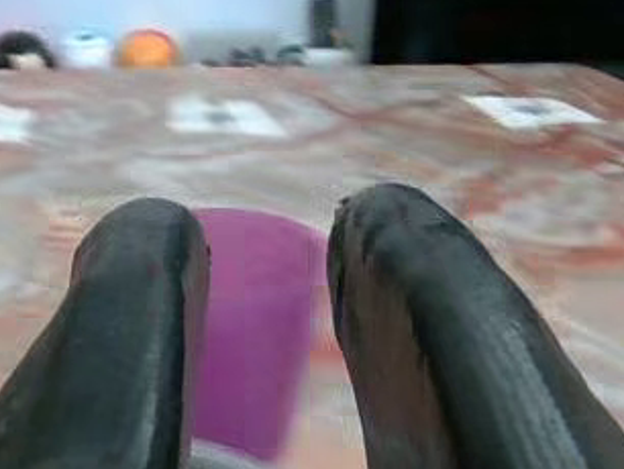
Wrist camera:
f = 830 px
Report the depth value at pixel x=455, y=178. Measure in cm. Around 65 cm.
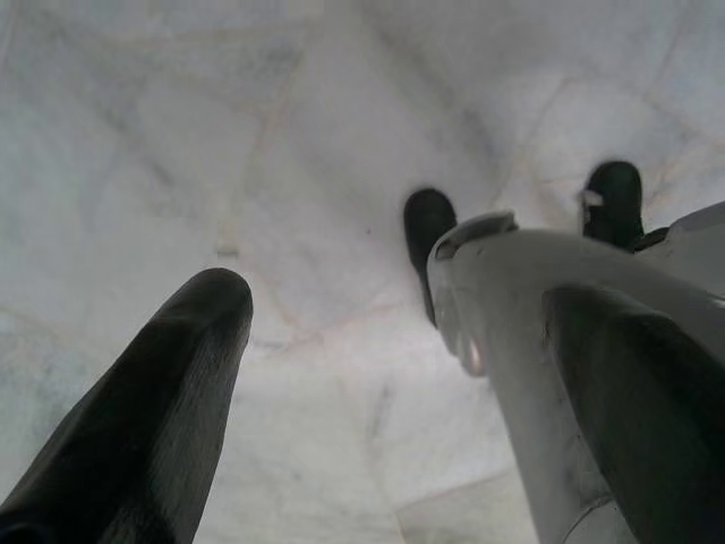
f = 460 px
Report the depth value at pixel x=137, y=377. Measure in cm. Around 6 cm.
